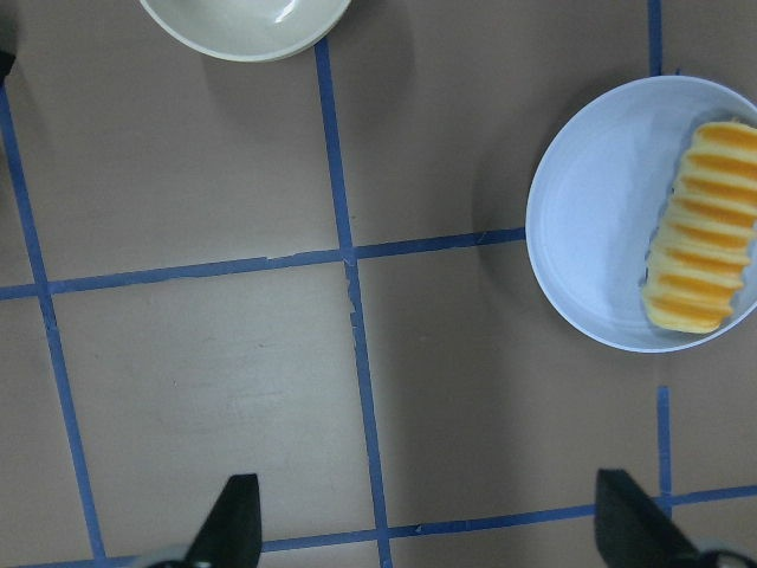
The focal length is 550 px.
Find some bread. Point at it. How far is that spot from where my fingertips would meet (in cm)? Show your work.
Where the fingertips would meet: pixel (424, 483), depth ~ 16.0 cm
Bread: pixel (698, 259), depth ~ 38.6 cm
Ahead = object depth - fingertip depth = 38.6 - 16.0 = 22.6 cm
Right of the fingertips ~ 21.1 cm
Down from the fingertips ~ -7.6 cm
Total distance = sqrt(ahead**2 + right**2 + down**2) = sqrt(22.6**2 + 21.1**2 + (-7.6)**2) = 31.8 cm
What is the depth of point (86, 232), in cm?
42.0
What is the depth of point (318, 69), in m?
0.40
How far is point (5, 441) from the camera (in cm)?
44.6
